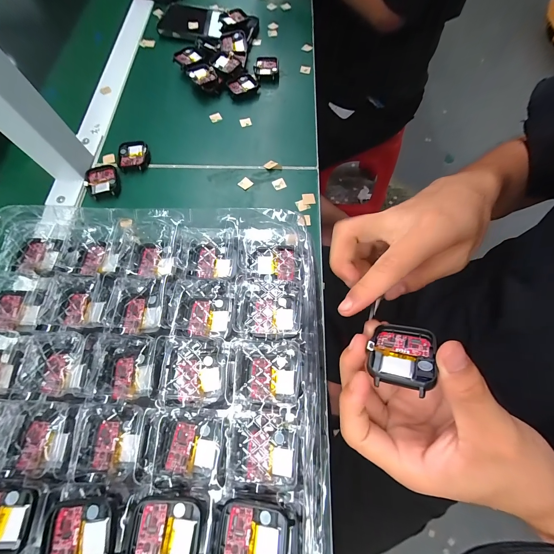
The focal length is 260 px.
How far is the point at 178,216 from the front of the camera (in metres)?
0.23

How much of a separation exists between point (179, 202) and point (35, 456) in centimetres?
26.7

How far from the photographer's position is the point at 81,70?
0.53 meters

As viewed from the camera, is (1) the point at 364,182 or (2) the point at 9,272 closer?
(2) the point at 9,272

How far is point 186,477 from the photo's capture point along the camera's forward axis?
0.18 meters

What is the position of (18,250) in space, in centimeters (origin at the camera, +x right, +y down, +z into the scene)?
(-23.2, -2.4, 23.3)

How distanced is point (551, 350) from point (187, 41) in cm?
66.7

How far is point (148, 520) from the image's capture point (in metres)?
0.17

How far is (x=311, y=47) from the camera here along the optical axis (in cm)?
43.9

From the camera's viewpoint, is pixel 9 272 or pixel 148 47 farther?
pixel 148 47

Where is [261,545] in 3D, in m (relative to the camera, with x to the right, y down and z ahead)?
(-0.010, 0.166, 0.160)

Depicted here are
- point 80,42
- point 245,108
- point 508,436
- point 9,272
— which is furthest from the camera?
point 80,42

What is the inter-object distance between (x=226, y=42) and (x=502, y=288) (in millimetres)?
538

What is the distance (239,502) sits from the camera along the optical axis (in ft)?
0.54

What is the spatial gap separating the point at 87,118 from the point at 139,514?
0.47 metres

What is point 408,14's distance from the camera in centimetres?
41.6

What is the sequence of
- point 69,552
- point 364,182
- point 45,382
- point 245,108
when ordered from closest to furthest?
point 69,552, point 45,382, point 245,108, point 364,182

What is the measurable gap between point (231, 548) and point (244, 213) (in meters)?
0.23

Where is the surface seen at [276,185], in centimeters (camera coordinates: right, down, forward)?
(-0.1, -11.8, 33.3)

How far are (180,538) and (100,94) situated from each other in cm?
53.4

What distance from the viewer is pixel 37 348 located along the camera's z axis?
20.5 cm

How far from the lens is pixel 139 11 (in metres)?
0.46

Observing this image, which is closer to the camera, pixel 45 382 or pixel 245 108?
pixel 45 382
